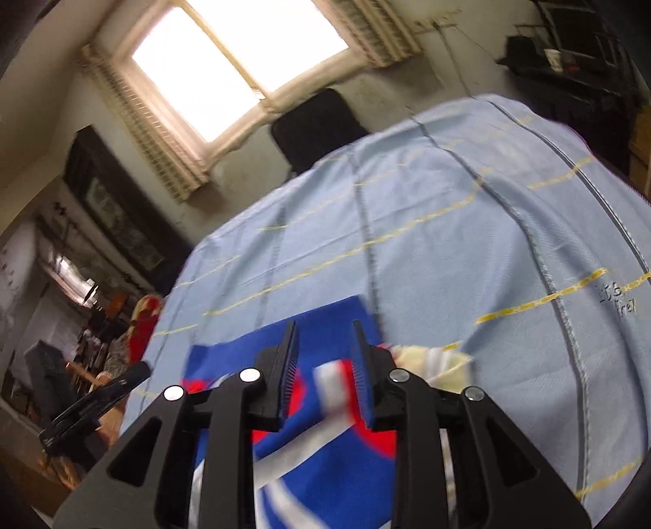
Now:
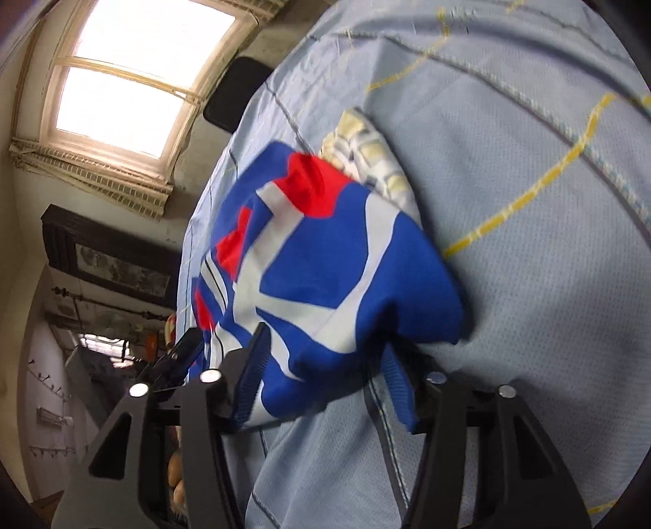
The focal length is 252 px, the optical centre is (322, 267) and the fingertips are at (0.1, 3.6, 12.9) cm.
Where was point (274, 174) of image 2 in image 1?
[340, 346]
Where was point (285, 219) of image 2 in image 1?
[330, 424]
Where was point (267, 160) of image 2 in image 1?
[338, 314]
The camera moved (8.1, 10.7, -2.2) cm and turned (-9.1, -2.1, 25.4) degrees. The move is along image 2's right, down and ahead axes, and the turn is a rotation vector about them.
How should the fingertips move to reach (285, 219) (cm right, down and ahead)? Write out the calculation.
In image 1: (330, 424)
Lens distortion: too large to triangulate
Estimated depth ≈ 17.2 cm
Right of the camera = (x − centre x) × depth ÷ focal length = (285 − 322) × 17.2 ÷ 252 = -2.5 cm
Down from the camera = (y − centre y) × depth ÷ focal length = (219 − 267) × 17.2 ÷ 252 = -3.3 cm
From the fingertips = (right, down, depth) − fingertips = (-2.5, -3.3, 17.2) − (0.1, 3.6, 12.9) = (-2.6, -6.9, 4.3) cm
Would the fingertips close on that exact spot? no
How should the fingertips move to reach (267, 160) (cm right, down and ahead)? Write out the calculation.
In image 1: (338, 314)
Lens distortion: too large to triangulate
Estimated depth ≈ 22.0 cm
Right of the camera ≈ -5.2 cm
Down from the camera ≈ -10.3 cm
From the fingertips = (right, down, depth) − fingertips = (-5.2, -10.3, 22.0) − (0.1, 3.6, 12.9) = (-5.3, -13.9, 9.1) cm
Would the fingertips close on that exact spot? no
